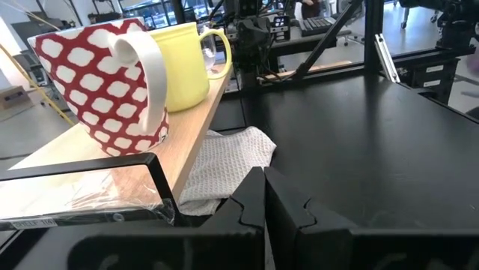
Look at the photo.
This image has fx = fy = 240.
shift to point the jaws at the patterned mug located at (100, 58) = Left by 10.7 cm, up by 5.0 cm.
shift to point the jaws at the pale yellow handled mug located at (177, 38) = Left by 7.7 cm, up by 6.6 cm.
shift to point the jaws at the handle located at (133, 46) = Left by 8.0 cm, up by 5.8 cm.
remaining stroke from fingertips to the handle located at (133, 46) = 6.9 cm.
the pale yellow handled mug located at (177, 38) offset from the gripper tips along pointing direction = 17.0 cm.
